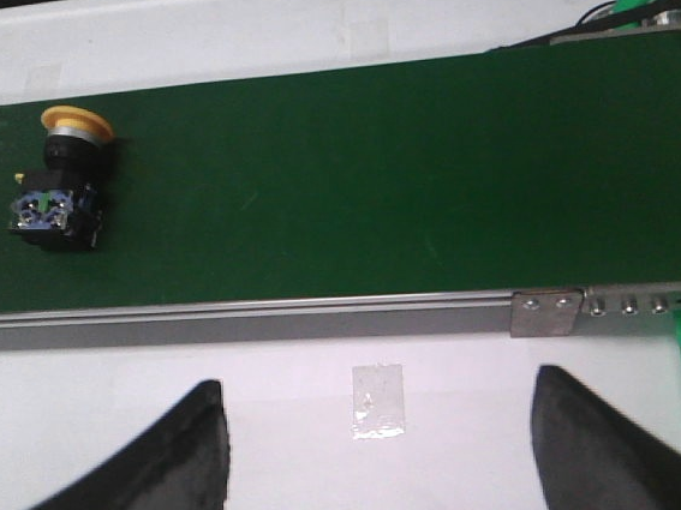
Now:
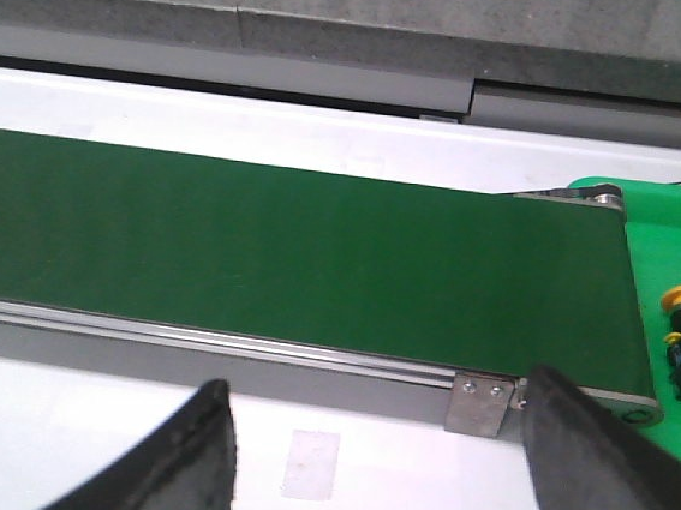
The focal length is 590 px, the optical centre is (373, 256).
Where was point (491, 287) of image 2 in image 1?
[538, 177]
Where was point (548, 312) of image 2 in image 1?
[612, 194]
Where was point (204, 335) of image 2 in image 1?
[230, 305]
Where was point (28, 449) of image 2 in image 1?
[101, 436]
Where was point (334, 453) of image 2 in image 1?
[398, 383]
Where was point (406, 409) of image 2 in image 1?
[466, 321]
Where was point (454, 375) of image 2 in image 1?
[512, 295]
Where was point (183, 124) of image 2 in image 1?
[152, 34]
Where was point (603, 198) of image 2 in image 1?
[664, 17]
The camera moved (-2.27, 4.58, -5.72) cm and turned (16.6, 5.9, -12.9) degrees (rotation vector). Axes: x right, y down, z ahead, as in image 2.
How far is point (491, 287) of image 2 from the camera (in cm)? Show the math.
In image 1: (538, 177)
Lens distortion: small
With the camera's turn undone = (538, 177) rotated by (-16.6, -5.9, 12.9) degrees = (470, 380)
Disparity in y = 380 - 287 = 93 px
Pixels from centre = 380 - 256 = 124 px
Depth = (focal length * move down - pixels from centre * move ahead) / disparity = (590 * 4.58 - 124 * (-5.72)) / 93 = (2702.2 - (-709.28)) / 93 = 3411.48 / 93 = 36.7 cm
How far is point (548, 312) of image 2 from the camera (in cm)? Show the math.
In image 1: (612, 194)
Lens distortion: small
With the camera's turn undone = (612, 194) rotated by (-16.6, -5.9, 12.9) degrees = (537, 412)
Disparity in y = 412 - 312 = 100 px
Pixels from centre = 412 - 256 = 156 px
Depth = (focal length * move down - pixels from centre * move ahead) / disparity = (590 * 4.58 - 156 * (-5.72)) / 100 = (2702.2 - (-892.32)) / 100 = 3594.52 / 100 = 35.9 cm
